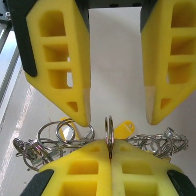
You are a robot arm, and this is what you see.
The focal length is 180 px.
Prompt: how far r the fingers from the yellow tag at x=124, y=128
Response: roughly 0.190m

